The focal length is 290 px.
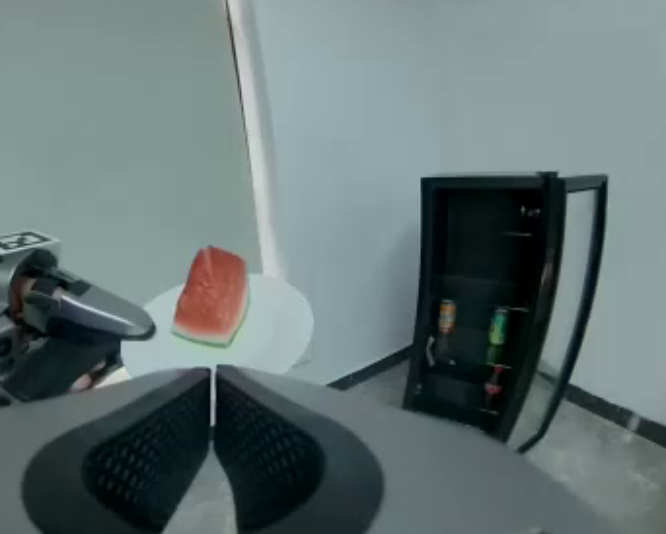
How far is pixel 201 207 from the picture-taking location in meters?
1.025

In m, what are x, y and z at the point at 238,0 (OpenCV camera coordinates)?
(-0.274, -1.006, 0.819)

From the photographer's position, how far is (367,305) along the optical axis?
1482 mm

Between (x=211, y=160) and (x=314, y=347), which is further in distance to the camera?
(x=314, y=347)

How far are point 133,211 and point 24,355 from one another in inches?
35.99

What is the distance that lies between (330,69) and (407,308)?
125.6cm

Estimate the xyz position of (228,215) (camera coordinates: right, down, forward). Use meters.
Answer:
(-0.403, -0.203, 1.102)

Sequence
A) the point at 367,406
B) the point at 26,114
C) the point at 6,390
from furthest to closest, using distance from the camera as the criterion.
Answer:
the point at 26,114 → the point at 6,390 → the point at 367,406

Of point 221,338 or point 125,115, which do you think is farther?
point 125,115

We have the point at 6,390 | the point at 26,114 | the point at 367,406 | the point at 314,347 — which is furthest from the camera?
the point at 314,347

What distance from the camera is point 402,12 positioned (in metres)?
1.199

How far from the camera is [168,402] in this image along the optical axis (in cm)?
7.4

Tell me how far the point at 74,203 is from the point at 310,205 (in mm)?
880

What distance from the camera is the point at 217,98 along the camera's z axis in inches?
37.43

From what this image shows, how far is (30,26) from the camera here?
1.446ft

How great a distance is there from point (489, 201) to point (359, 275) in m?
0.609

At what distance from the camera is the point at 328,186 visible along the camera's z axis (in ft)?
3.750

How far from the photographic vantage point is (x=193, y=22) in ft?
2.650

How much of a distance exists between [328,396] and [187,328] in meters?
0.150

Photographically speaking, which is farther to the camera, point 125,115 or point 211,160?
point 211,160

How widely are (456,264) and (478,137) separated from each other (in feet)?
2.382

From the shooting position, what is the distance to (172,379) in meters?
0.087

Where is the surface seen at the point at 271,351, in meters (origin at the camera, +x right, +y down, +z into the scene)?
(-0.042, 0.062, 0.212)
